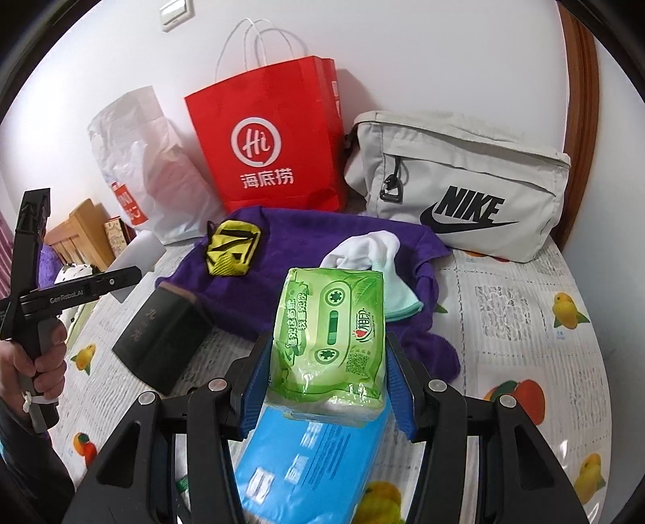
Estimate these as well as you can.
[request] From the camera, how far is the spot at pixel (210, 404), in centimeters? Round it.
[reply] It's roughly 6 centimeters from the lens.
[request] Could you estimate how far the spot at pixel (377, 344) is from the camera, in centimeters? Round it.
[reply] Somewhere near 10 centimeters.
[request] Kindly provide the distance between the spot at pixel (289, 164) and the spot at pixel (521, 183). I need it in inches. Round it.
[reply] About 13 inches, straight-line.
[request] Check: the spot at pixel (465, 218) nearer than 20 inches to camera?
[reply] yes
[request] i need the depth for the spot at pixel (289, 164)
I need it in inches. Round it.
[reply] 14 inches or so.
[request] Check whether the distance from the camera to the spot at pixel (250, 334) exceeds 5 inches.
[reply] yes
